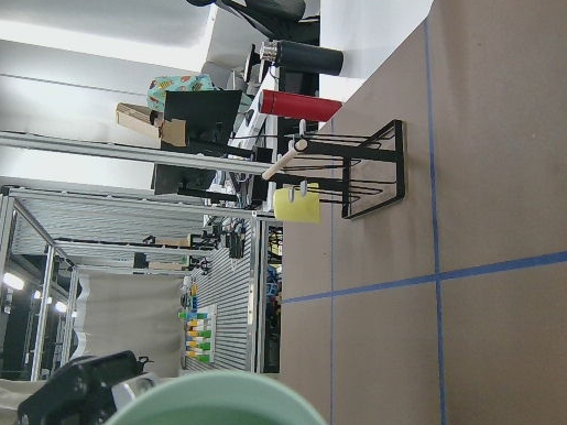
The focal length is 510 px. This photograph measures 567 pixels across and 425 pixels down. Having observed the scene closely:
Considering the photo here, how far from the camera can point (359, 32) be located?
52.33 inches

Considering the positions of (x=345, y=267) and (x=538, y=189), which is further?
(x=345, y=267)

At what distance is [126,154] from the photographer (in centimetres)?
141.6

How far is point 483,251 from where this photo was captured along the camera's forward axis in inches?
23.84

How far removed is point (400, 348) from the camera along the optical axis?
30.91 inches

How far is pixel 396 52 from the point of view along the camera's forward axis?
2.860 feet

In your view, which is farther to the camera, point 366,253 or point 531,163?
point 366,253

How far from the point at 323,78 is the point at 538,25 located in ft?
3.552

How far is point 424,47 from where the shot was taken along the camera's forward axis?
779 mm

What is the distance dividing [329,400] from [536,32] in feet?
2.584

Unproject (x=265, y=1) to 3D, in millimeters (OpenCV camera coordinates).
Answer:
(-95, -1146, 2751)

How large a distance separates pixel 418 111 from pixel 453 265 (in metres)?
0.256

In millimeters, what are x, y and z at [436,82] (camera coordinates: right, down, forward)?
(225, -192, 739)

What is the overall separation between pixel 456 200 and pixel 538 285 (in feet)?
0.592

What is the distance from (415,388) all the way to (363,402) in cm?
18.6

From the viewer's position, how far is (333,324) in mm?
1064

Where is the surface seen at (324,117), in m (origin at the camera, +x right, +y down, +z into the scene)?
(0.113, -0.264, 1.404)

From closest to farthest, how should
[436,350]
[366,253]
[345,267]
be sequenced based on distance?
[436,350], [366,253], [345,267]

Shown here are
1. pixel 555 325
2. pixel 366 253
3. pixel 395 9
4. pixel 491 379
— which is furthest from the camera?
pixel 395 9

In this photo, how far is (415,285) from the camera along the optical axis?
0.752m

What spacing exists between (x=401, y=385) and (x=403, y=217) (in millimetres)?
259

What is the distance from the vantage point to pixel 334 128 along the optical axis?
1.154 metres
